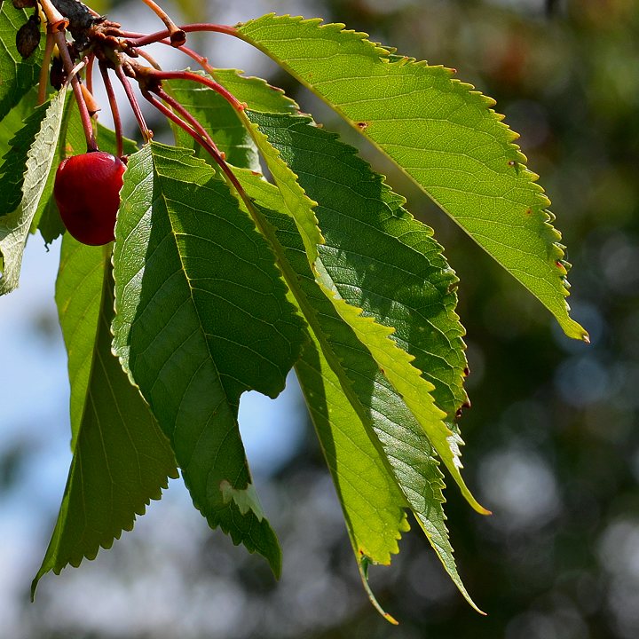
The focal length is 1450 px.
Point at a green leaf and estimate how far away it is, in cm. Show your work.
Location: (366, 406)
Edges: (245, 171), (472, 604)
Size in the image = sqrt((472 - 245)**2 + (604 - 171)**2) = 489 px
Real size ~ 10.3 cm
Depth = focal length * real size / size in the image = 1450 * 10.3 / 489 = 30.5 cm
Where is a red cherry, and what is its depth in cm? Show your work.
Location: (90, 195)
Edges: (89, 243), (90, 152)
Size in the image = sqrt((90 - 89)**2 + (243 - 152)**2) = 91 px
Real size ~ 1.9 cm
Depth = focal length * real size / size in the image = 1450 * 1.9 / 91 = 30.3 cm
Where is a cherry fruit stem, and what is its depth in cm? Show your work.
Location: (76, 90)
Edges: (58, 31), (95, 150)
Size in the image = sqrt((95 - 58)**2 + (150 - 31)**2) = 125 px
Real size ~ 2.7 cm
Depth = focal length * real size / size in the image = 1450 * 2.7 / 125 = 31.3 cm
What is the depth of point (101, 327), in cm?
36.9
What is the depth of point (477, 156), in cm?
32.5
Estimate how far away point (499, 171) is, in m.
0.321
